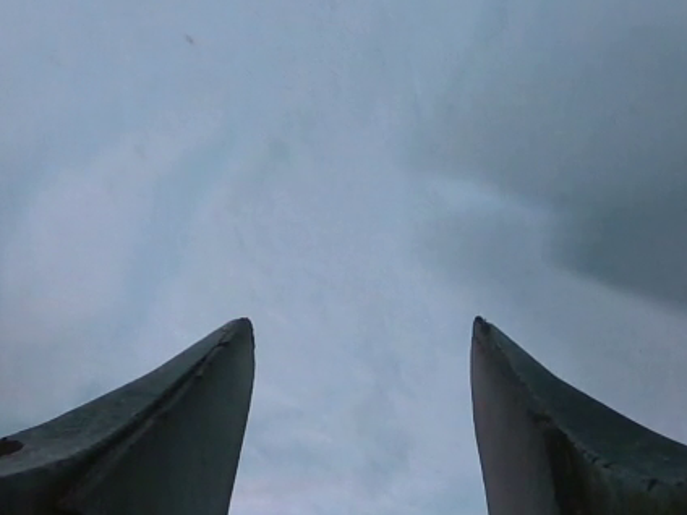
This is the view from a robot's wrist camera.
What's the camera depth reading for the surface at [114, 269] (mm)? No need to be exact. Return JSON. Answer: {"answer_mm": 278}
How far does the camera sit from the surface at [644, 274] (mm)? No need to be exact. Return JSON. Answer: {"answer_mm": 164}
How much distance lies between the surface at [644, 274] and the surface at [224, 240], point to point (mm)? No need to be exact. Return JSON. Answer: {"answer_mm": 143}
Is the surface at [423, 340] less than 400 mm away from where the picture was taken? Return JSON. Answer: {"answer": true}
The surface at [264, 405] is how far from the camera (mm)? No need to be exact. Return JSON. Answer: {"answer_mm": 271}
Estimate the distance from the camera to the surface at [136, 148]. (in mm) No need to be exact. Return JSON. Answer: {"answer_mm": 236}
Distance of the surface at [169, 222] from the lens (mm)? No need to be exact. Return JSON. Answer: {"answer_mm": 246}
